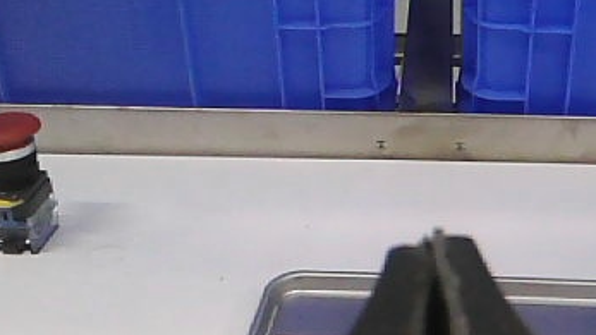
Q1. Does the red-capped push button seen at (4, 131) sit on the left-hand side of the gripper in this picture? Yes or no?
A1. Yes.

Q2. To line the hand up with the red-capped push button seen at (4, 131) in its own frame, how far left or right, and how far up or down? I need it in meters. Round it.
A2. Left: 0.24 metres, down: 0.13 metres.

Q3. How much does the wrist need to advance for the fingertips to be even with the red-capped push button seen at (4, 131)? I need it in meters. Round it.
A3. 0.33 metres.

